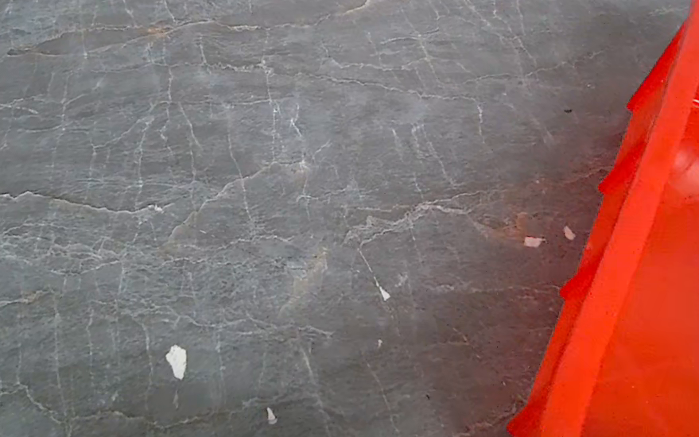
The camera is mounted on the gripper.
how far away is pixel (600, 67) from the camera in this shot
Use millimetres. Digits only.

260

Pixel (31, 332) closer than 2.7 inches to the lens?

no

